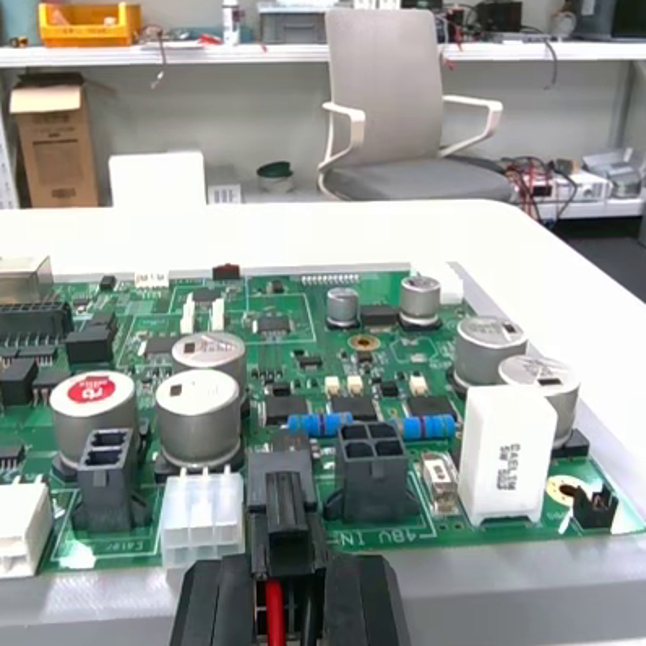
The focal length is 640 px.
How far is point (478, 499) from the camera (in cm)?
12.1
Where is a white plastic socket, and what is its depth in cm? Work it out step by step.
Position in the image: (202, 520)
Endpoints: (160, 521), (244, 516)
Size in the image = sqrt((244 - 160)^2 + (521 - 516)^2) = 84 px
Physical size ≈ 1.5 cm
Depth = focal length * physical size / size in the image = 640 * 1.5 / 84 = 11.4 cm
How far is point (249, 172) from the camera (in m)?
2.871
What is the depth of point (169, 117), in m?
2.713
